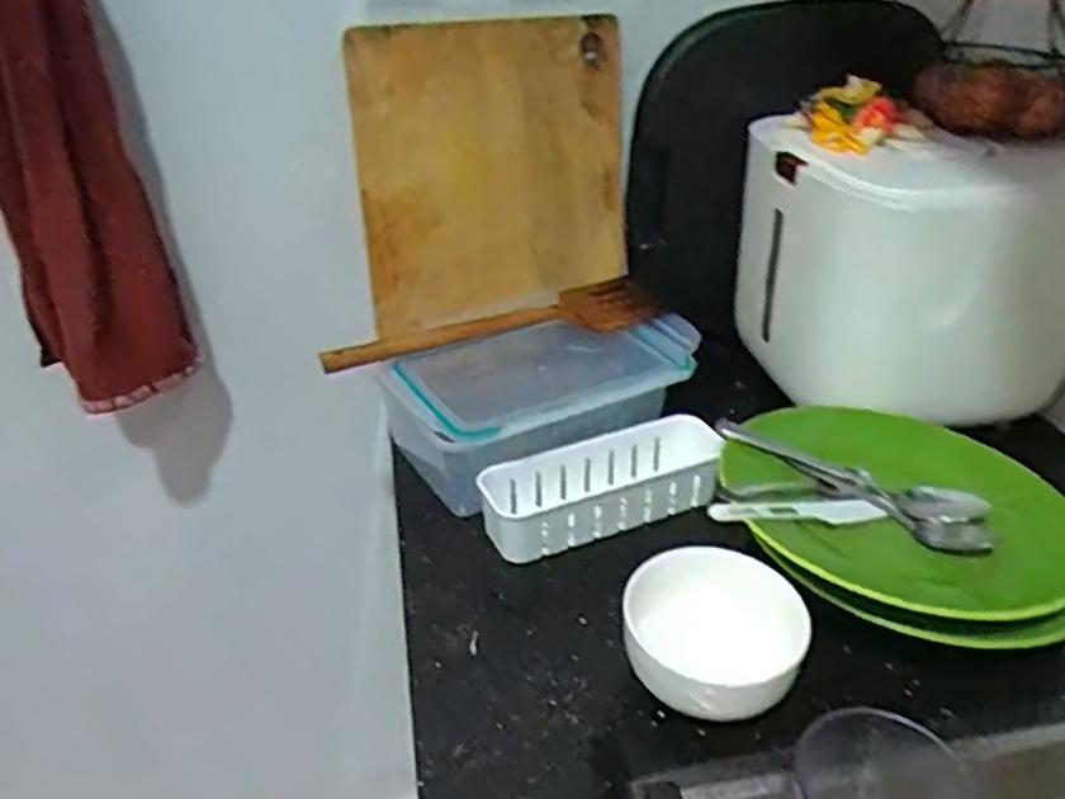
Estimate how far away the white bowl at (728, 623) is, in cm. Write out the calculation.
Edges: (623, 633), (812, 633)
Actual size ≈ 12.6 cm
Apparent size = 812 - 623 = 189 px
Focal length ≈ 850 px
Depth = focal length * actual size / apparent size = 850 * 12.6 / 189 = 56.7 cm
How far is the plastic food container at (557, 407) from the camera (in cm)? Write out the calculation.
Edges: (389, 427), (701, 338)
Actual size ≈ 28.5 cm
Apparent size = sqrt((701 - 389)^2 + (427 - 338)^2) = 324 px
Depth = focal length * actual size / apparent size = 850 * 28.5 / 324 = 74.8 cm
